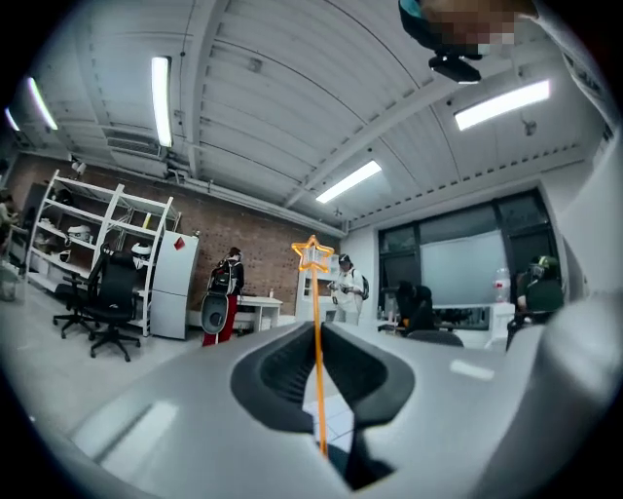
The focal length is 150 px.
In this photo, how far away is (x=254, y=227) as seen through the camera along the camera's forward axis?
2.95 m

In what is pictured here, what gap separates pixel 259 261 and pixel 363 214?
273.7 centimetres

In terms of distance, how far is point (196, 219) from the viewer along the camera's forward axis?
2281 mm

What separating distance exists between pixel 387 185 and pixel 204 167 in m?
3.43

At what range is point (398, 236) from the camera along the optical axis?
10.580 feet

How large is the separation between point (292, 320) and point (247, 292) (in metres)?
1.17

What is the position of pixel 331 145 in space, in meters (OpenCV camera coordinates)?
(0.225, -1.448, 1.791)

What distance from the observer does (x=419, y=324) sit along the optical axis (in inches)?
55.39

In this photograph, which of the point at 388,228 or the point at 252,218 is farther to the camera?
the point at 388,228

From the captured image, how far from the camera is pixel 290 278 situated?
324.0 cm

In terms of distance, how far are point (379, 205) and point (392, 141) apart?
164.7 centimetres

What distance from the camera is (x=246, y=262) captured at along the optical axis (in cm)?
274.2

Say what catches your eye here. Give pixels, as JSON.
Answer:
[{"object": "thin orange star stick", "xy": [316, 370]}]

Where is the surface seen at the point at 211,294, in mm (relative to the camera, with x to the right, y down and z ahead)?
(-1192, 525, 1441)

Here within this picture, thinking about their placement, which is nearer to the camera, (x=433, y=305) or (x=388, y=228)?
(x=433, y=305)

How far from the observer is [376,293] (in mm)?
3187

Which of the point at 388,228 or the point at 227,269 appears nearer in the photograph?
the point at 227,269

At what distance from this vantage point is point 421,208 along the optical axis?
2469 millimetres
